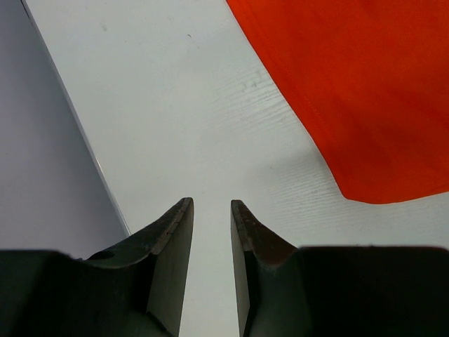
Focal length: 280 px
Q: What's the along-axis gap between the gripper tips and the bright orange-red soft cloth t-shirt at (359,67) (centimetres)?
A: 11.9
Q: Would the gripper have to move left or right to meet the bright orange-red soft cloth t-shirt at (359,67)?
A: right
